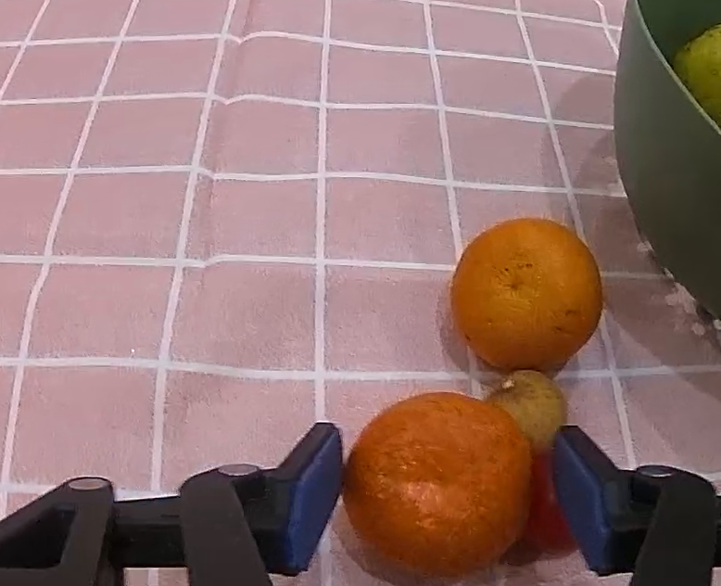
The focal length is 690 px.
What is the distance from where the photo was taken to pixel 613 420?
20.6 cm

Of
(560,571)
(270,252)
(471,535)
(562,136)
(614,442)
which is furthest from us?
(562,136)

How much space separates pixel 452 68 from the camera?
28.8 cm

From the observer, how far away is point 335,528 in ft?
0.594

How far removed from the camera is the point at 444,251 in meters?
0.234

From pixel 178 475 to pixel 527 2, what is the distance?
0.279 metres

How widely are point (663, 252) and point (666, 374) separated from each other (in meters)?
0.042

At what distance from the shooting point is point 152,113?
25.5cm

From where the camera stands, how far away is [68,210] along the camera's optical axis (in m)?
0.228

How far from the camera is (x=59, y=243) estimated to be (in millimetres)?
220

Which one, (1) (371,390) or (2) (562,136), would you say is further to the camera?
(2) (562,136)

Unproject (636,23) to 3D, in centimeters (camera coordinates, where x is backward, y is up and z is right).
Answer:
(-18.9, 8.3, 8.3)

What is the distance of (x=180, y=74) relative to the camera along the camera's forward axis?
269 mm

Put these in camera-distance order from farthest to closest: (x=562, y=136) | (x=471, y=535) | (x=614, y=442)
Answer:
(x=562, y=136), (x=614, y=442), (x=471, y=535)

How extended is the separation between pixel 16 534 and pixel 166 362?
119mm

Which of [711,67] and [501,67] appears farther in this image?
[501,67]

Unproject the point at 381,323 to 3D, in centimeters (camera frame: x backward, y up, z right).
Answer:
(-21.7, -0.9, 0.6)

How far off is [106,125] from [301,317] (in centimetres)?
11.4

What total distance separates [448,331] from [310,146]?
0.089 meters

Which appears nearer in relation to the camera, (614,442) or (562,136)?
(614,442)

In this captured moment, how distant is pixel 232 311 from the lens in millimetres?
213

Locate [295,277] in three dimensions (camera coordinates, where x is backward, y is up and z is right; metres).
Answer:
(-0.222, 0.005, -0.021)

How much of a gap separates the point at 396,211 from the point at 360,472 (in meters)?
0.110
